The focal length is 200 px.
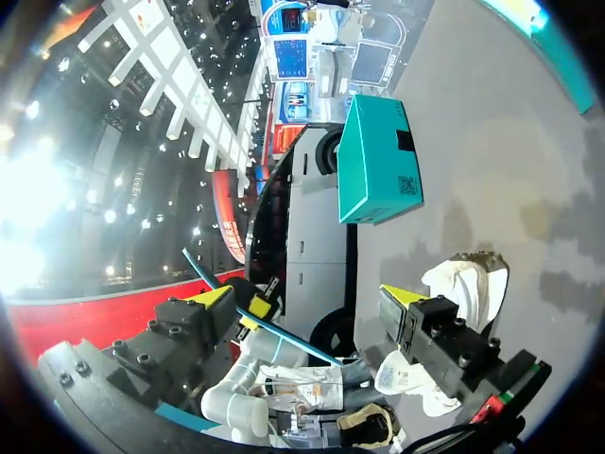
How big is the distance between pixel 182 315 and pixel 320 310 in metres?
2.742

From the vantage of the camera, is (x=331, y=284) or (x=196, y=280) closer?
(x=331, y=284)

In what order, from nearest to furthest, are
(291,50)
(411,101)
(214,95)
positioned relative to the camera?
(411,101), (291,50), (214,95)

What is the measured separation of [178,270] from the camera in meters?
5.250

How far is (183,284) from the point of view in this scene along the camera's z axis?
5.376 metres

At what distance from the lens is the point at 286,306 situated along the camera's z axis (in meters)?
2.504

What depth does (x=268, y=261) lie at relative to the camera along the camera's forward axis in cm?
267.7

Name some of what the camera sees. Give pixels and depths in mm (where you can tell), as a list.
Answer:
- insole (275, 326)
- shoe (468, 285): 166 mm

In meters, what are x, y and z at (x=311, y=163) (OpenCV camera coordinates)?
(0.066, -0.784, 2.803)

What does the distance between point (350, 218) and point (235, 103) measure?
7850mm

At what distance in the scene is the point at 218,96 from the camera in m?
6.006

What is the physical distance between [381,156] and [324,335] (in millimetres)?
2710

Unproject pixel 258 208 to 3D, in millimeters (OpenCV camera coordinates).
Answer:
(-662, -129, 2699)

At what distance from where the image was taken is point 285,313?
97.86 inches

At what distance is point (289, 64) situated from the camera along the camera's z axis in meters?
5.394

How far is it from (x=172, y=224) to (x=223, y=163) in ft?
9.728

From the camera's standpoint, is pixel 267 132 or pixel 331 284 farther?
pixel 267 132

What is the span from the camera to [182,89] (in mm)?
4466
